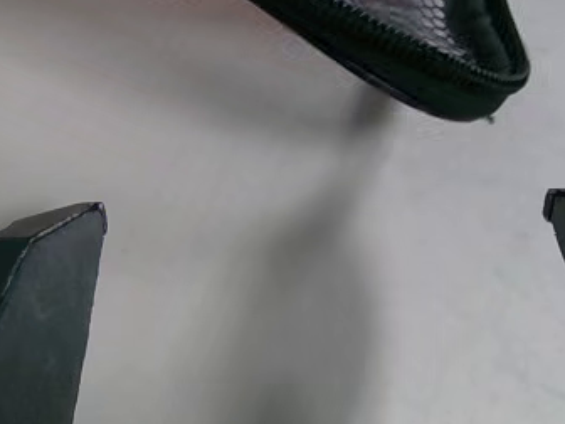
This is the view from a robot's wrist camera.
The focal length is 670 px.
Camera distance of pixel 199,53 in cm? 15.2 centimetres.
distance camera pixel 227,347
[cm] 12.1 centimetres.
Pixel 360,227 closer than 9 centimetres to the lens? True or false? False.
Pixel 281,120 — depth in cm? 15.1 centimetres.
